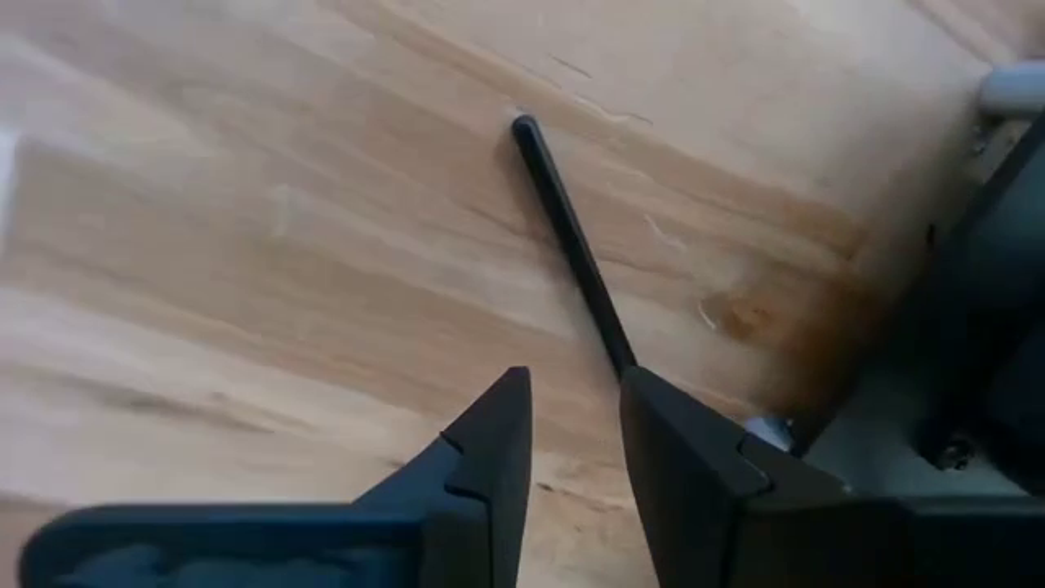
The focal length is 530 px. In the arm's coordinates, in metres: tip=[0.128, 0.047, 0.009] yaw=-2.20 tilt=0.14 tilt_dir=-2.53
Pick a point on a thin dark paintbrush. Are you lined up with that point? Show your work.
Thin dark paintbrush: at (570, 245)
Where the gripper would land: (562, 327)
Error right in the image ≈ 0.001 m
Error up in the image ≈ 0.022 m
Image right, in the arm's axes = (cos(yaw), sin(yaw)) = (cos(-2.20), sin(-2.20)) = (-0.589, -0.808)
Image up, in the arm's axes = (-sin(yaw), cos(yaw)) = (0.808, -0.589)
Move = error right × image right + error up × image up = 0.001 × (-0.589, -0.808) + 0.022 × (0.808, -0.589) = (0.017, -0.014) m
Goal = tip + move = (0.128, 0.047) + (0.017, -0.014) = (0.145, 0.033) m
Distance to move = √(0.017² + (-0.014)²) = 0.022 m
Lined up (within 0.02 m)? 0.022 ≥ 0.02, so no
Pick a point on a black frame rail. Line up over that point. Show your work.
Black frame rail: at (996, 245)
Where the gripper would land: (562, 327)
Error right in the image ≈ 0.095 m
Error up in the image ≈ 0.024 m
Image right, in the arm's axes = (cos(yaw), sin(yaw)) = (cos(-2.20), sin(-2.20)) = (-0.589, -0.808)
Image up, in the arm's axes = (-sin(yaw), cos(yaw)) = (0.808, -0.589)
Move = error right × image right + error up × image up = 0.095 × (-0.589, -0.808) + 0.024 × (0.808, -0.589) = (-0.037, -0.091) m
Goal = tip + move = (0.128, 0.047) + (-0.037, -0.091) = (0.091, -0.044) m
Distance to move = √((-0.037)² + (-0.091)²) = 0.098 m
Already lined up (within 0.02 m)? 0.098 ≥ 0.02, so no
